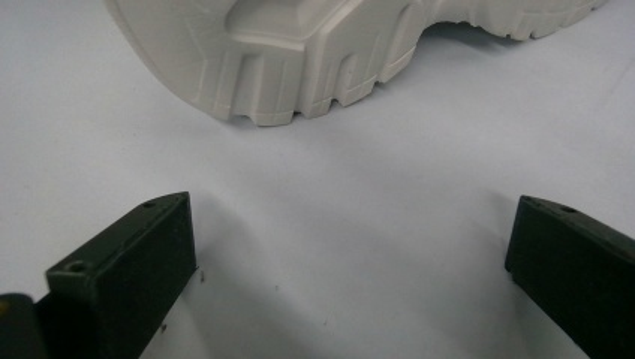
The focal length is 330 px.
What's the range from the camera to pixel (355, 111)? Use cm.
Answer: Around 12.4 cm.
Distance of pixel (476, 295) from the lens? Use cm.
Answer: Around 9.4 cm.
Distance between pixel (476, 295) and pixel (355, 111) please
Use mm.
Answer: Around 74 mm.
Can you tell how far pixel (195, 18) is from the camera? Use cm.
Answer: Around 8.2 cm.
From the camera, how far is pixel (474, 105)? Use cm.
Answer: Around 12.4 cm.
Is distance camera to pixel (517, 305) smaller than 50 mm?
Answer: No.
